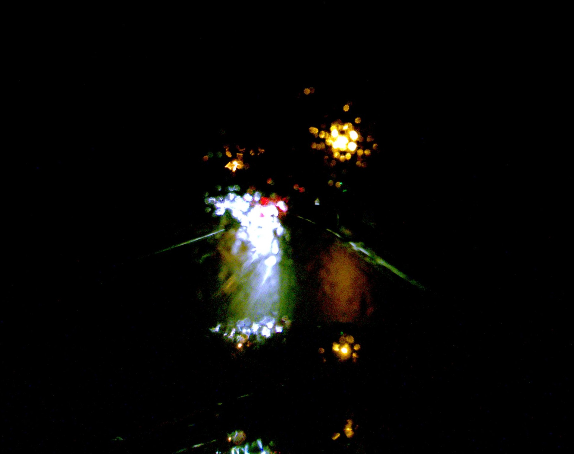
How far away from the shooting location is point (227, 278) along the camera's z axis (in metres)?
6.73

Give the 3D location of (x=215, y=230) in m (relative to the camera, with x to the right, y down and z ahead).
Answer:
(-4.72, 0.22, 19.83)

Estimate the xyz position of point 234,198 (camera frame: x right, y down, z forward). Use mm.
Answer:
(-4746, -2547, 26581)

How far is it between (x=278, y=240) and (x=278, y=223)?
1492 centimetres

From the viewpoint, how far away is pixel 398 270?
6.89 meters

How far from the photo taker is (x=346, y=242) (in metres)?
13.2

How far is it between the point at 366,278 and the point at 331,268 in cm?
125

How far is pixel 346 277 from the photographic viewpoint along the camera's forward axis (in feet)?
20.6

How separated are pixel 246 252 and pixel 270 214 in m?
18.4

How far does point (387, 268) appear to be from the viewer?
23.9 feet

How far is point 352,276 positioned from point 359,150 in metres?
31.5

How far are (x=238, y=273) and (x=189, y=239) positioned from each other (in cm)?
861

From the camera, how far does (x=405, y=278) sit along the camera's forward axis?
20.6 feet

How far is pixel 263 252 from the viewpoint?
1014 cm

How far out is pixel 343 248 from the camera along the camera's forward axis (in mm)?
11193

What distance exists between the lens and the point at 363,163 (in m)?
34.8

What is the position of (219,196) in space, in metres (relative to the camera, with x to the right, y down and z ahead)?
(-5.97, -2.71, 26.31)

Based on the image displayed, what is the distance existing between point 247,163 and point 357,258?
1972 centimetres
